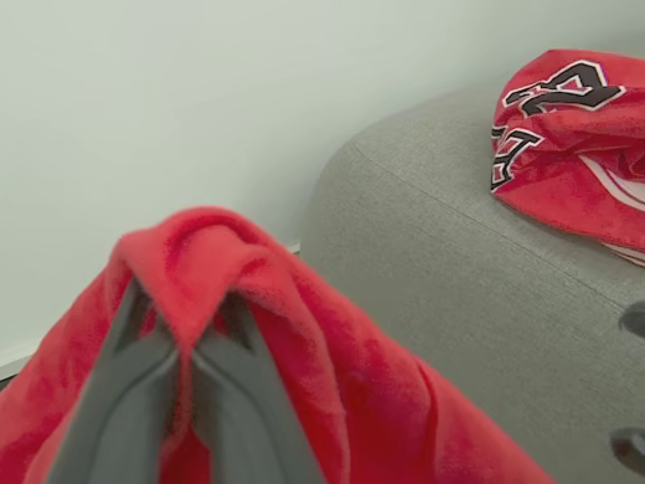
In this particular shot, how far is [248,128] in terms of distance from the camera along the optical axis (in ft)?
2.279

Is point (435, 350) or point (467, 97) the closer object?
point (435, 350)

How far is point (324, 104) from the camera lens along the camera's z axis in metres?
0.753

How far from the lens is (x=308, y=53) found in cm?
69.4

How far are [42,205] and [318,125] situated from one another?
1.151 feet

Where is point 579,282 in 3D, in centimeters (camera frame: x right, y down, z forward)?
(17.5, 2.8, 48.5)

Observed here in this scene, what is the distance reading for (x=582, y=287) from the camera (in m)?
0.483

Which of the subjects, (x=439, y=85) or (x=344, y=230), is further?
(x=439, y=85)

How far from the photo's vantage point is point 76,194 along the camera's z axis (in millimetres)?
585

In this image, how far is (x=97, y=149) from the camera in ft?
1.890

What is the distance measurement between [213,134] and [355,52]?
0.654ft

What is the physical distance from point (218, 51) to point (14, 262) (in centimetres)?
30.3

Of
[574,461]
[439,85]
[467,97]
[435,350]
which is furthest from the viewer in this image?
[439,85]

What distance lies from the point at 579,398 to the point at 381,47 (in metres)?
0.455

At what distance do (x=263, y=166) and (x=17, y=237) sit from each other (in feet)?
0.997

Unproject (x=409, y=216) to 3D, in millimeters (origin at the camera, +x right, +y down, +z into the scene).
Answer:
(73, -22, 568)

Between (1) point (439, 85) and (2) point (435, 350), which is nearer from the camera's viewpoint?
(2) point (435, 350)

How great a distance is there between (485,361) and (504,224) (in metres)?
0.110

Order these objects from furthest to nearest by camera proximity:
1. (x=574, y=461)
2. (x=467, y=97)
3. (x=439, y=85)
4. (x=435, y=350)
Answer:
(x=439, y=85)
(x=467, y=97)
(x=435, y=350)
(x=574, y=461)

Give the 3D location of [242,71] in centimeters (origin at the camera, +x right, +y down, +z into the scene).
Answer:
(-8.3, -18.1, 64.6)

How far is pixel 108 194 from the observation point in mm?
612

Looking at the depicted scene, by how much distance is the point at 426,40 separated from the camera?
31.64 inches

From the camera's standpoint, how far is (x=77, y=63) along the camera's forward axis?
1.691 feet
